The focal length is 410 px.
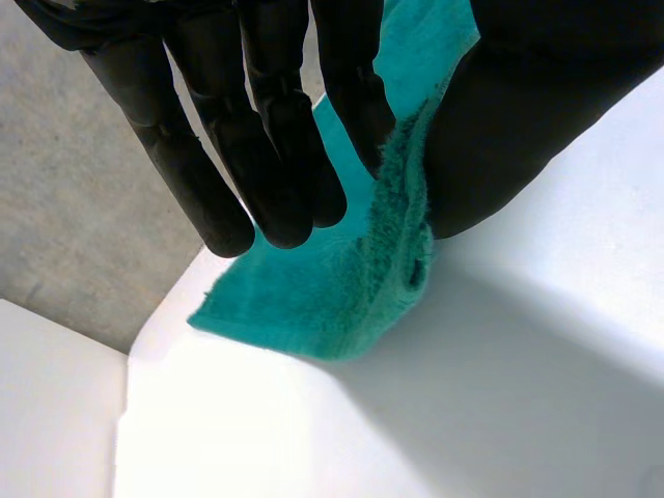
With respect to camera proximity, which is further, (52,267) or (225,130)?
(52,267)

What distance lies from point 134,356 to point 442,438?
0.476 m

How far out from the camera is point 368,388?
0.199m

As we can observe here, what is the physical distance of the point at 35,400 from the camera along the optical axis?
376 millimetres

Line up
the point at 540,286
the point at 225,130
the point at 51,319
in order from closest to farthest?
the point at 225,130 < the point at 540,286 < the point at 51,319

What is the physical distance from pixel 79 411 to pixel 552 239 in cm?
44.2

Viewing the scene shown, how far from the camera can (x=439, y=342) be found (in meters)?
0.184

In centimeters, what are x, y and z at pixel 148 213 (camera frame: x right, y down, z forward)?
(-24.5, -5.2, 54.0)

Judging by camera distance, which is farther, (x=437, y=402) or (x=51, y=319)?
(x=51, y=319)

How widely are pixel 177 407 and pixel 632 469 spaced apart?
31.8 centimetres

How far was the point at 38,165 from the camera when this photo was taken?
0.475 meters

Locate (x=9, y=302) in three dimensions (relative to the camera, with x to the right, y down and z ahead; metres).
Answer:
(-0.394, 0.061, 0.492)

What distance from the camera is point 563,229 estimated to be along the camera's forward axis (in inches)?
6.69

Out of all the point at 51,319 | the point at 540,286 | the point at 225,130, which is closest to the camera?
the point at 225,130

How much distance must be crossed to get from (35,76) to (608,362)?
1.895 feet

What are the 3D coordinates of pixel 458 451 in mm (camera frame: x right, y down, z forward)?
(47, 74, 151)

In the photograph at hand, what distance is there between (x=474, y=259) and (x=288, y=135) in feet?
0.367

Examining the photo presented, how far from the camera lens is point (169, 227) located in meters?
0.556

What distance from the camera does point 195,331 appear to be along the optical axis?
1.338ft

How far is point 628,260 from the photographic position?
0.144 meters

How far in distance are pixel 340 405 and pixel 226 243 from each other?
123 millimetres

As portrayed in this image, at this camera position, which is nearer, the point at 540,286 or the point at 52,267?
the point at 540,286

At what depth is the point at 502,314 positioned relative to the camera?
0.169 meters
